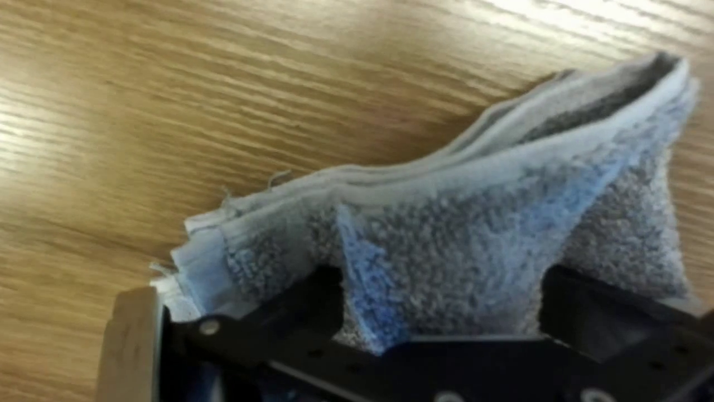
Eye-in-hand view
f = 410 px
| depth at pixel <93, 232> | 14 centimeters |
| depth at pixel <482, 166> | 11 centimeters |
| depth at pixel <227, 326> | 10 centimeters |
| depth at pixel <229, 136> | 13 centimeters |
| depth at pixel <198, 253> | 12 centimeters |
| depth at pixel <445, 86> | 12 centimeters |
